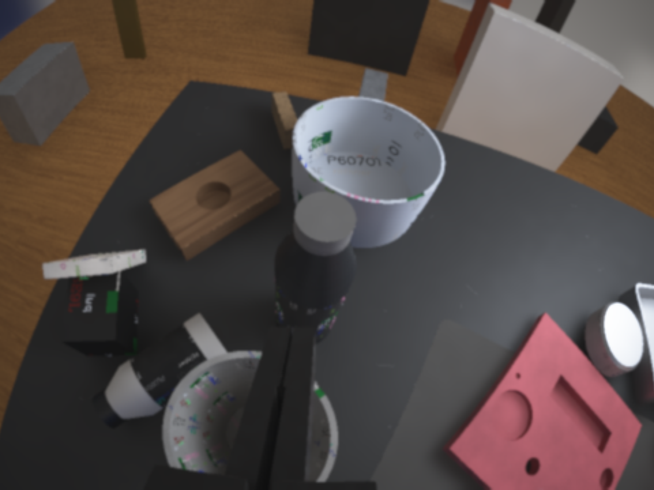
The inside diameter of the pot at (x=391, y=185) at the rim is 5.5 inches.
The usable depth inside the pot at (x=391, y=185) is 3.0 inches.
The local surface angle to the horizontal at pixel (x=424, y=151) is 88 deg.
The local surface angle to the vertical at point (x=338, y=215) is 90 deg.
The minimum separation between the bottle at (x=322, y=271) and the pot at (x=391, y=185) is 2.2 inches.
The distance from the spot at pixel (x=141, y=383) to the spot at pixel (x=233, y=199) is 7.5 inches.
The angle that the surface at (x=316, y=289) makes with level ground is 69 deg.
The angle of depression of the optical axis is 58 deg.
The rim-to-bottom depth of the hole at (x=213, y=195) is 0.6 inches.
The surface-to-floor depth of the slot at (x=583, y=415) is 0.5 inches.
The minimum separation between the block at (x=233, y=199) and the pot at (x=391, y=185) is 0.5 inches.
